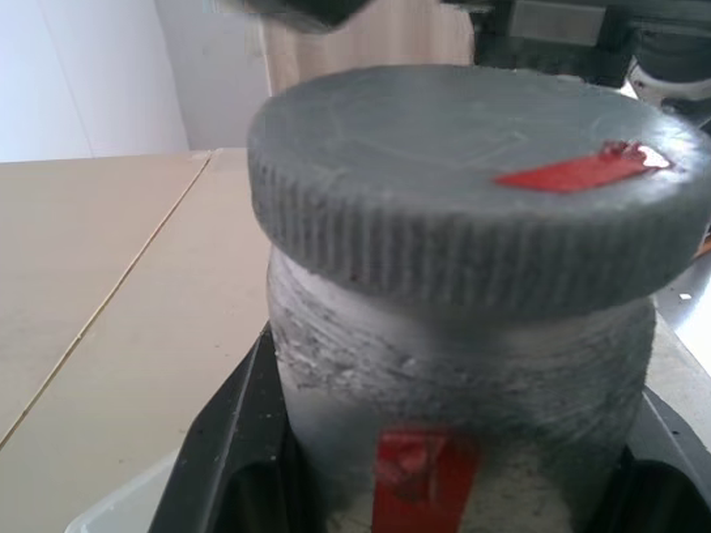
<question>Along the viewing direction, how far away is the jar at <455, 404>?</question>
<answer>0.053 m</answer>
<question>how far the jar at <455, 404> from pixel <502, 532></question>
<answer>0.019 m</answer>
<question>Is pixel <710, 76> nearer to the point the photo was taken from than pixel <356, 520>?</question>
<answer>no</answer>
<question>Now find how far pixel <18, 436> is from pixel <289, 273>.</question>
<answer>0.304 m</answer>
